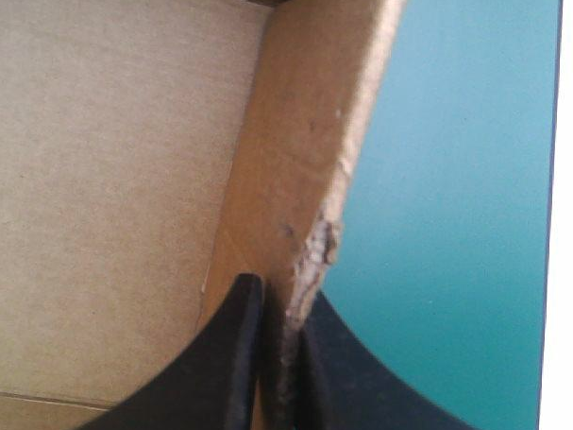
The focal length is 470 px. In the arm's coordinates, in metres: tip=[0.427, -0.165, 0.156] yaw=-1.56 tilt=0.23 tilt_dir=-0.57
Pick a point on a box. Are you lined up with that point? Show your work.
Box: at (167, 130)
Where the gripper would land: (275, 309)
Gap right in the image ≈ -0.034 m
Gap up in the image ≈ 0.041 m
Image right, in the arm's axes = (cos(yaw), sin(yaw)) = (cos(-1.56), sin(-1.56)) = (0.011, -1.000)
Image up, in the arm's axes = (-sin(yaw), cos(yaw)) = (1.000, 0.011)
Move = gap right × image right + gap up × image up = -0.034 × (0.011, -1.000) + 0.041 × (1.000, 0.011) = (0.041, 0.034) m
New position = tip + move = (0.427, -0.165) + (0.041, 0.034) = (0.468, -0.131) m
Length of the move = √(0.041² + 0.034²) = 0.053 m
Lined up (within 0.02 m)? 0.053 ≥ 0.02, so no
